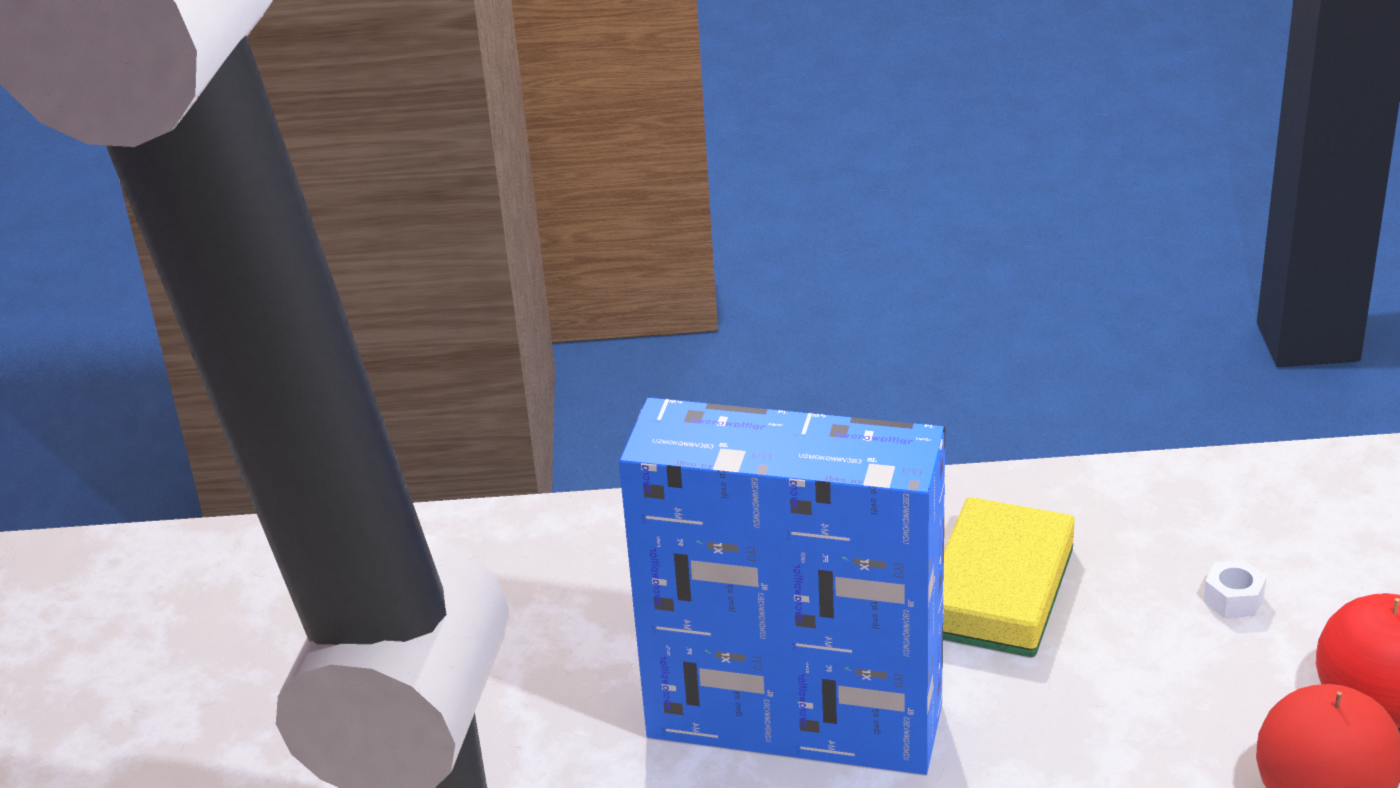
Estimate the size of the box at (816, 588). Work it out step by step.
True size: about 17.0 cm
Edges: (630, 571), (943, 601)
Size in the image = sqrt((943 - 630)^2 + (601 - 571)^2) = 314 px
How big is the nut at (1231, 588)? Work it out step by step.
True size: about 3.5 cm
Edges: (1205, 585), (1264, 592)
Size in the image = sqrt((1264 - 1205)^2 + (592 - 585)^2) = 59 px
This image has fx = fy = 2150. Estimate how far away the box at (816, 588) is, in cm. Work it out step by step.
Depth = focal length * true size / size in the image = 2150 * 17.0 / 314 = 116.4 cm
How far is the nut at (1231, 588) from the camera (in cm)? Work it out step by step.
Depth = focal length * true size / size in the image = 2150 * 3.5 / 59 = 127.5 cm
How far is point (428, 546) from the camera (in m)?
1.026
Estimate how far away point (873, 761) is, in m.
1.213
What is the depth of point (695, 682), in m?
1.210
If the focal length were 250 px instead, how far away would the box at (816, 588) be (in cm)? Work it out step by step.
Depth = focal length * true size / size in the image = 250 * 17.0 / 314 = 13.5 cm
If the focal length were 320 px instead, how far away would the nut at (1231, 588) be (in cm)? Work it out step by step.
Depth = focal length * true size / size in the image = 320 * 3.5 / 59 = 19.0 cm
